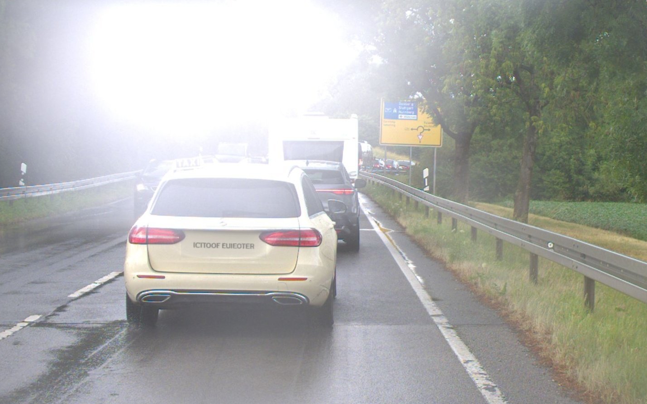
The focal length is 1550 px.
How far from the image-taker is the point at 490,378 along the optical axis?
1091 centimetres

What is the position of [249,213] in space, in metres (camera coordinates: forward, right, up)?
(12.88, -0.61, -0.10)

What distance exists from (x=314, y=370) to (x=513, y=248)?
1153 cm

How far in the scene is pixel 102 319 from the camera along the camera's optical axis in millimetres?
14439

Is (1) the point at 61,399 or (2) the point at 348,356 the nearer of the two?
(1) the point at 61,399

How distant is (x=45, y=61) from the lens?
54.0 m

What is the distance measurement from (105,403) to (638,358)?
12.2 feet

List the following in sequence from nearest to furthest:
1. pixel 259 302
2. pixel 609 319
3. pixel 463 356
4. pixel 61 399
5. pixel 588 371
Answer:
pixel 61 399
pixel 588 371
pixel 463 356
pixel 259 302
pixel 609 319

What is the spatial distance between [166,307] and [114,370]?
1802 mm

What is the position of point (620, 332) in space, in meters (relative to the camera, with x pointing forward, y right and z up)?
(12.04, 2.31, -1.01)

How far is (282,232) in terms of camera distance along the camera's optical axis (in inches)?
504

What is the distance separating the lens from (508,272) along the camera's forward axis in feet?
65.4

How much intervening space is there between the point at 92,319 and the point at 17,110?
38314 millimetres

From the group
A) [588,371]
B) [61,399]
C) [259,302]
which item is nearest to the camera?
[61,399]

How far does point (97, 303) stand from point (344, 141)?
23335 mm

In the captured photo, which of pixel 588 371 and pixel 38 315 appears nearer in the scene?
pixel 588 371

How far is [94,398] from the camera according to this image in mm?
9715

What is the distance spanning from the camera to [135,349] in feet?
41.0

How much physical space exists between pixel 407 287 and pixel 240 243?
19.6 ft

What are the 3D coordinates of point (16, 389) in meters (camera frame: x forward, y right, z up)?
(10.05, -1.98, -1.20)

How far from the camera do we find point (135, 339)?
42.1 feet

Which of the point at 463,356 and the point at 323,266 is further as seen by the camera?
the point at 323,266

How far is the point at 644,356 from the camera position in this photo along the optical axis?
10.8 metres
